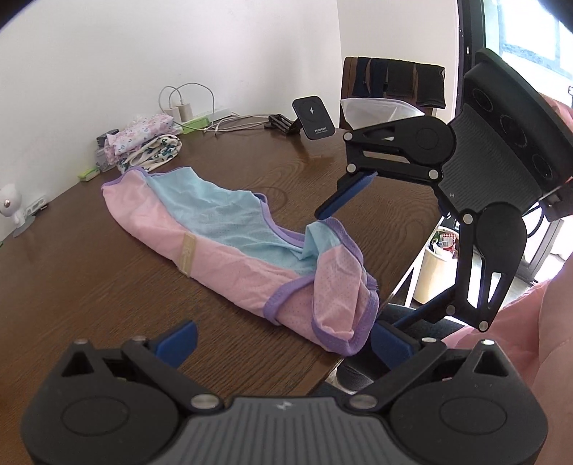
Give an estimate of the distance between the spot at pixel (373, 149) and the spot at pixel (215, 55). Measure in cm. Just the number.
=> 84.1
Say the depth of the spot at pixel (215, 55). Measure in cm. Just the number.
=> 75.6
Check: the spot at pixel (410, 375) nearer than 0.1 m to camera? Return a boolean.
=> true
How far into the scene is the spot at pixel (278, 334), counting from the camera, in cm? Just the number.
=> 19.6
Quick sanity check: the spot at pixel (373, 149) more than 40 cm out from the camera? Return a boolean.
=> false
